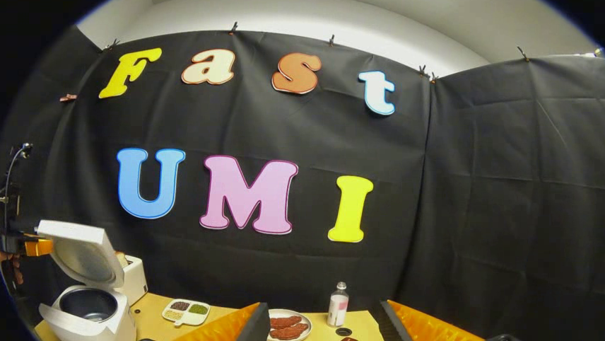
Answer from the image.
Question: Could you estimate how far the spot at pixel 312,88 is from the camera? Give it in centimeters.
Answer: I'd estimate 93.4 cm.

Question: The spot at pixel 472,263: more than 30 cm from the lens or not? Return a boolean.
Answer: true

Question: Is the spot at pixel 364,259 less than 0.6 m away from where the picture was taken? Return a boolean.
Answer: false

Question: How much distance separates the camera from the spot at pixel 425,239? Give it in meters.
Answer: Roughly 0.860 m from the viewpoint.

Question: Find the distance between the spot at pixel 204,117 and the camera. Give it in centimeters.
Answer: Approximately 84.6 cm.

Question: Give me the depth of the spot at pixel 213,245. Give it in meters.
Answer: Roughly 0.791 m.

